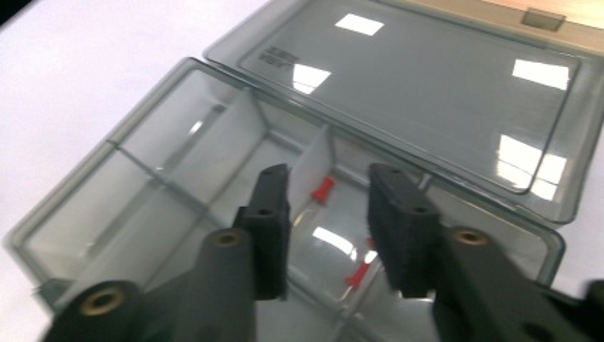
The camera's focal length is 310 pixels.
**Question:** Who's closer to the camera, the surface at [99, 197] or the surface at [520, 227]?
a) the surface at [99, 197]
b) the surface at [520, 227]
**Answer:** b) the surface at [520, 227]

**Question:** How far is the red push pin at [322, 190] from me, looking through this camera?
a) 17 cm
b) 34 cm
c) 8 cm
**Answer:** a) 17 cm

**Question:** Tell me how far into the scene the surface at [126, 101] sits, measured from the camera.
a) 23 cm
b) 100 cm
c) 11 cm
d) 48 cm
**Answer:** a) 23 cm

**Question:** Find which of the surface at [170, 198] and the surface at [292, 134] lies farther from the camera.
a) the surface at [170, 198]
b) the surface at [292, 134]
**Answer:** b) the surface at [292, 134]

**Question:** Distance from camera: which is greater, the surface at [272, 224] or the surface at [86, 215]?
a) the surface at [272, 224]
b) the surface at [86, 215]
**Answer:** b) the surface at [86, 215]

**Question:** How far from the red push pin at [322, 190] is the surface at [292, 134]?
a) 4 cm
b) 2 cm
c) 18 cm
d) 9 cm
**Answer:** a) 4 cm

